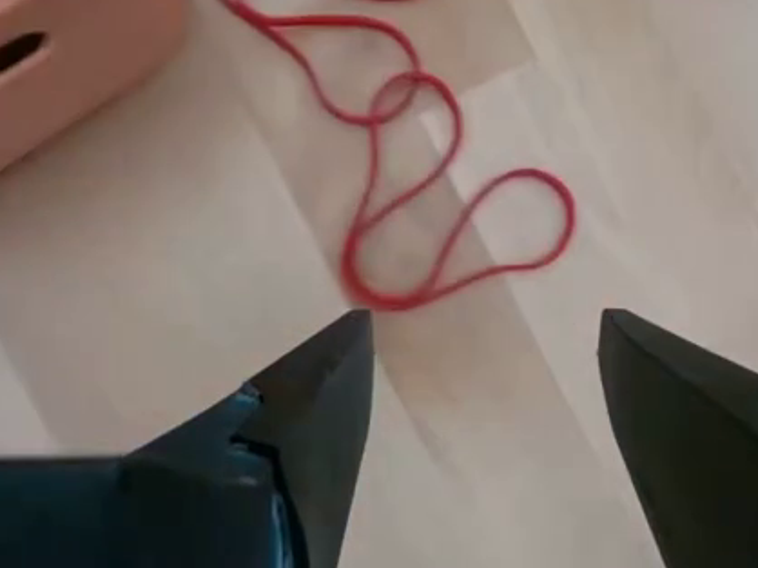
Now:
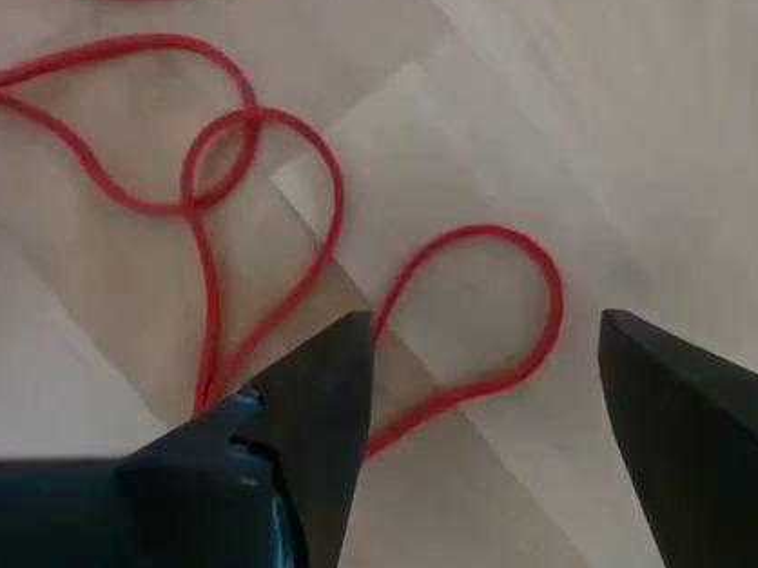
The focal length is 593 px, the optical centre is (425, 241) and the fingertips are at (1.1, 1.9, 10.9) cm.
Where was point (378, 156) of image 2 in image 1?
[482, 118]
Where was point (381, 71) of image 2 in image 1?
[493, 72]
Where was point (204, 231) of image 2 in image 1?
[376, 137]
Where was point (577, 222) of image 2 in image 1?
[586, 179]
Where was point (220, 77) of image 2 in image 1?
[401, 51]
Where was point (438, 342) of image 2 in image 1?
[497, 234]
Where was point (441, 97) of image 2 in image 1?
[524, 94]
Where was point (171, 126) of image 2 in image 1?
[369, 72]
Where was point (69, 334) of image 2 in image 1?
[277, 184]
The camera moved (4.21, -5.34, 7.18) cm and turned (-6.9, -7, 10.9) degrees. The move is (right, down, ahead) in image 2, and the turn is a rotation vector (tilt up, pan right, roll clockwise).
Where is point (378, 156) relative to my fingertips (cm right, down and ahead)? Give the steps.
Match in image 1: (482, 118)
Lens distortion: small
Without the rotation = (482, 118) rotated by (6.9, 7, -10.9) degrees = (526, 22)
Parallax in x = 526 - 378 = 148 px
Pixels from centre = 526 - 425 = 101 px
Depth = (focal length · move right - pixels from centre · move ahead) / parallax = (593 · 4.21 - 101 · 7.18) / 148 = (2496.53 - 725.18) / 148 = 1771.35 / 148 = 12.0 cm
Right of the camera = (x - centre x) · depth / focal length = (378 - 425) · 12.0 / 593 = -1.0 cm
Down from the camera = (y - centre y) · depth / focal length = (156 - 241) · 12.0 / 593 = -1.7 cm
Offset = (right, down, depth) - fingertips = (-1.0, -1.7, 12.0) - (1.1, 1.9, 10.9) = (-2.1, -3.6, 1.1) cm
Would closing now pinch that exact spot? no
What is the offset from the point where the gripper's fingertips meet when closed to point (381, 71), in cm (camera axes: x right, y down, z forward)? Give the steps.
Match in image 1: (493, 72)
Lens distortion: small
Without the rotation = (493, 72) rotated by (6.9, 7, -10.9) degrees = (529, -30)
Parallax in x = 529 - 381 = 148 px
Pixels from centre = 529 - 425 = 104 px
Depth = (focal length · move right - pixels from centre · move ahead) / parallax = (593 · 4.21 - 104 · 7.18) / 148 = (2496.53 - 746.72) / 148 = 1749.81 / 148 = 11.8 cm
Right of the camera = (x - centre x) · depth / focal length = (381 - 425) · 11.8 / 593 = -0.9 cm
Down from the camera = (y - centre y) · depth / focal length = (71 - 241) · 11.8 / 593 = -3.4 cm
Offset = (right, down, depth) - fingertips = (-0.9, -3.4, 11.8) - (1.1, 1.9, 10.9) = (-2.0, -5.3, 0.9) cm
Would closing now pinch that exact spot? no
